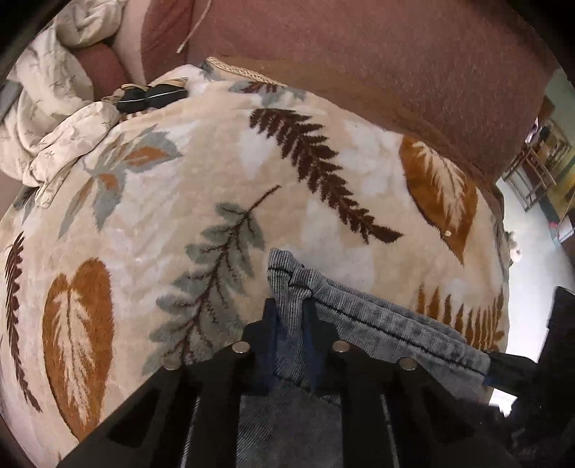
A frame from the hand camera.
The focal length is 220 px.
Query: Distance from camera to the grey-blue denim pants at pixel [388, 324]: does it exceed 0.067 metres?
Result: Yep
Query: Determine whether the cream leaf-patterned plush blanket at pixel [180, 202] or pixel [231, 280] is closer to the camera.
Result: Pixel [231, 280] is closest.
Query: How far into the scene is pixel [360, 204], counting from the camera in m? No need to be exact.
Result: Its depth is about 0.19 metres.
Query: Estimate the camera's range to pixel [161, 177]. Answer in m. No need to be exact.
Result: Maybe 0.18 metres.
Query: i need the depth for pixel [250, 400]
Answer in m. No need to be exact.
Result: Looks like 0.11 metres.
